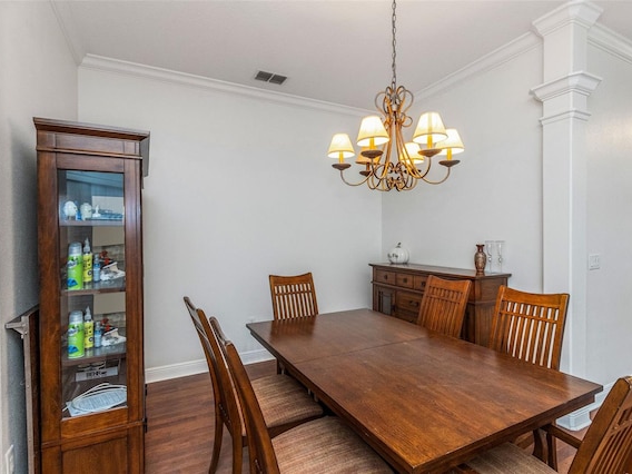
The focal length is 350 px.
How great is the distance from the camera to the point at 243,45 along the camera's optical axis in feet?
9.41

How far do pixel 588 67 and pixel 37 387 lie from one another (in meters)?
3.86

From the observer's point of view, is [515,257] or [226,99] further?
[226,99]

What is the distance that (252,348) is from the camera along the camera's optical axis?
3759mm

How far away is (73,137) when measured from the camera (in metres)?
1.72

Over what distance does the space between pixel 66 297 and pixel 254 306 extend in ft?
6.91

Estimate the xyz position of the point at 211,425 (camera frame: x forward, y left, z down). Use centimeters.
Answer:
(256, 74, 134)

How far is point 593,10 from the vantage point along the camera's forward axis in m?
2.33

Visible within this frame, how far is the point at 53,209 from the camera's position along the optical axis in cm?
169

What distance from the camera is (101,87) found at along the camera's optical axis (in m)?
3.17

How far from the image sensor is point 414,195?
3973 mm

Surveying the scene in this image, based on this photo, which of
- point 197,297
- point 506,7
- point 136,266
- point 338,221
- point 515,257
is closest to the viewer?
point 136,266

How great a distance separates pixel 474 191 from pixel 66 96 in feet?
11.2

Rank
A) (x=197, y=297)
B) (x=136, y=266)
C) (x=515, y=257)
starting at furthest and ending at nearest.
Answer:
(x=197, y=297) > (x=515, y=257) > (x=136, y=266)

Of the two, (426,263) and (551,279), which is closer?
(551,279)

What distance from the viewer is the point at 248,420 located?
4.33 ft

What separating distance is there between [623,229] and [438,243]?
1499 millimetres

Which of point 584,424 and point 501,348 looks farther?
point 584,424

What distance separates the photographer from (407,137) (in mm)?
4166

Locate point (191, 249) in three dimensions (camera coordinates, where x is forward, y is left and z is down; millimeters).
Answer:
(3501, 1197, 124)

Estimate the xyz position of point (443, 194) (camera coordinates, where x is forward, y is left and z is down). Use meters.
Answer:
(3.59, -1.31, -0.44)

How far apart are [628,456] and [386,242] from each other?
11.1 feet

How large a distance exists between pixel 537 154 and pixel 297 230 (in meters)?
2.39
